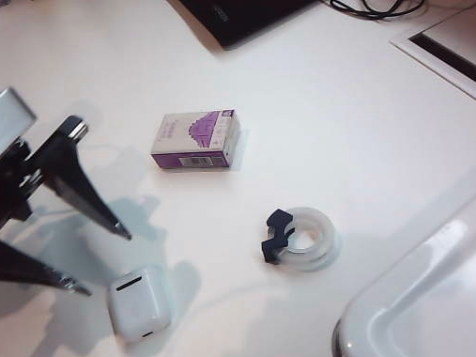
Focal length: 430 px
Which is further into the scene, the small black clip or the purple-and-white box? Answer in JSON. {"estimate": "purple-and-white box"}
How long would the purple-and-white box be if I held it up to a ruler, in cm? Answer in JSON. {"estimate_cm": 7.9}
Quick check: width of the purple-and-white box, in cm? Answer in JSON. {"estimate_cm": 5.4}
